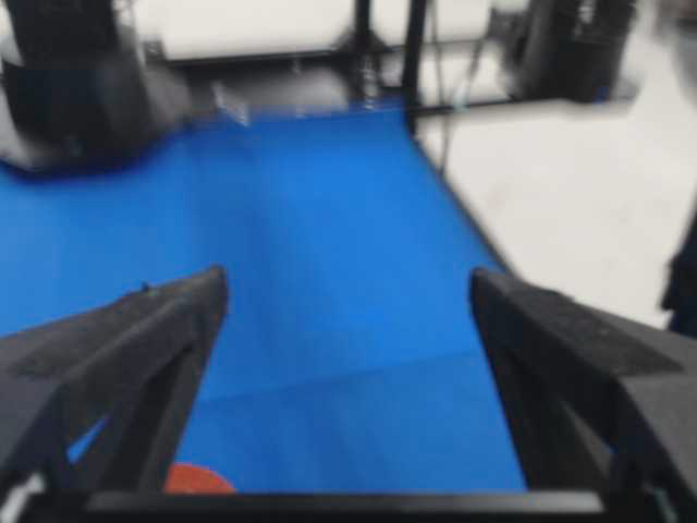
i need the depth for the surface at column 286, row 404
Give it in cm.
~43.3 cm
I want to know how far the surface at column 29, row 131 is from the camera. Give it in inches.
~24.3 in
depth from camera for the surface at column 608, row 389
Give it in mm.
~95 mm
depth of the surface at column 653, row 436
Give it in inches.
~3.4 in
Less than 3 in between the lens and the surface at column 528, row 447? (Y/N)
N
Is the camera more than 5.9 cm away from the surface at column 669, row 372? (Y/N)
Y
